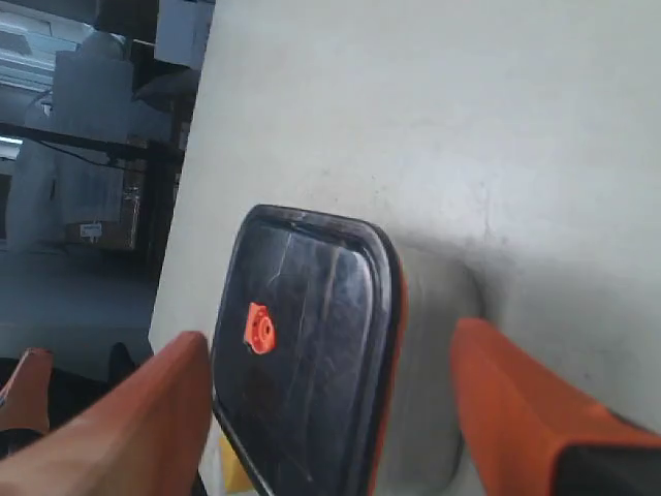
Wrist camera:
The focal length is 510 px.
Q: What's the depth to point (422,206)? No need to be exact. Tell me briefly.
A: 32 cm or so.
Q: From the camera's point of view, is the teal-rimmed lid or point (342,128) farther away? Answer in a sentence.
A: The camera can't see the teal-rimmed lid from here.
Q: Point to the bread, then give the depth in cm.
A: I don't see the bread anywhere in the frame.
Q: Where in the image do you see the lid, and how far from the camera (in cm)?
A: (311,352), 26 cm
